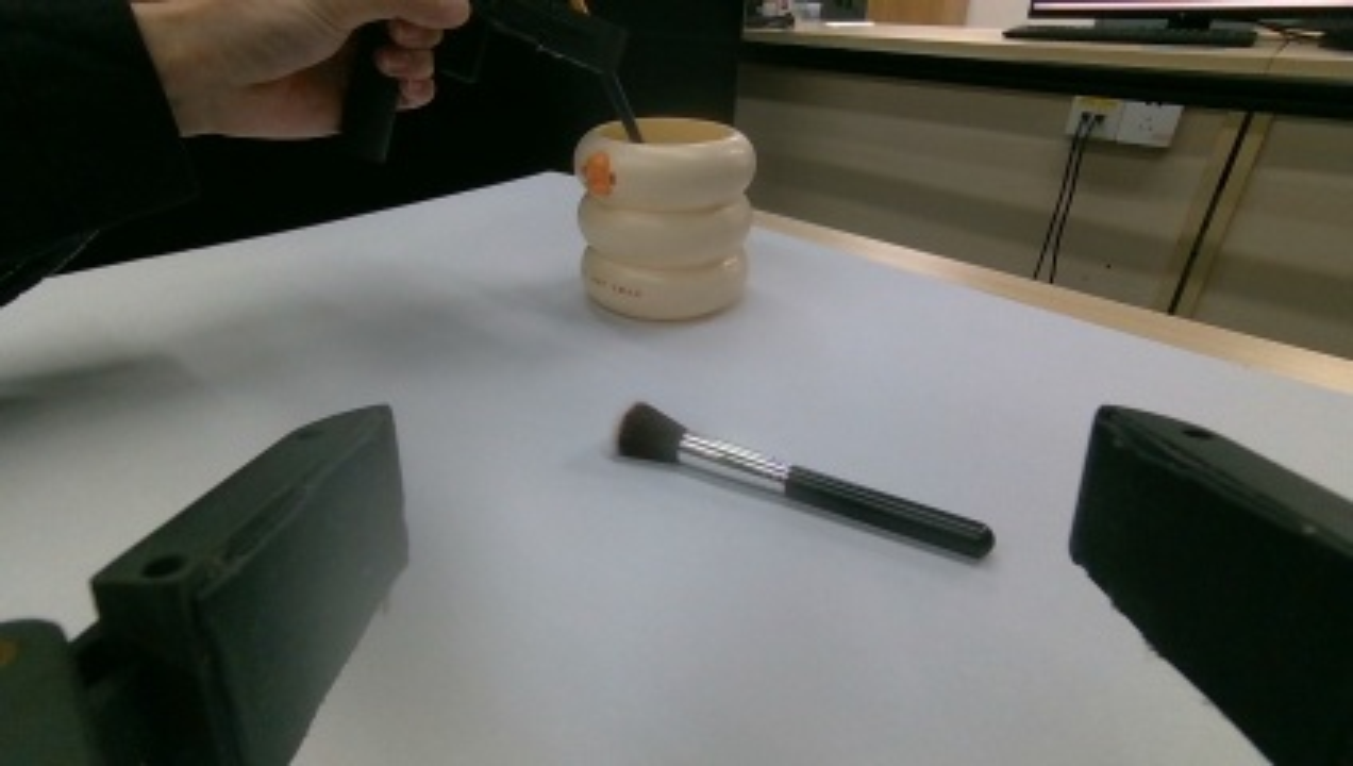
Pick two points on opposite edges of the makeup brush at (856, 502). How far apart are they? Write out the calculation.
True size ≈ 14.4 cm
Edge pixels: (620, 424), (989, 547)
Size in the image = sqrt((989 - 620)^2 + (547 - 424)^2) = 389 px
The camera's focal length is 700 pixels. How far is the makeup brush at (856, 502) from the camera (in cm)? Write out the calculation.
Distance from the camera = focal length * true size / size in the image = 700 * 14.4 / 389 = 25.9 cm
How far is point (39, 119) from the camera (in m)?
0.27
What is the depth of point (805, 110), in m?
1.62
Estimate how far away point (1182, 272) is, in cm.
127.9
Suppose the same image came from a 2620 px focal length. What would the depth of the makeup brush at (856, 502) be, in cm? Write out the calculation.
Distance from the camera = focal length * true size / size in the image = 2620 * 14.4 / 389 = 97.0 cm
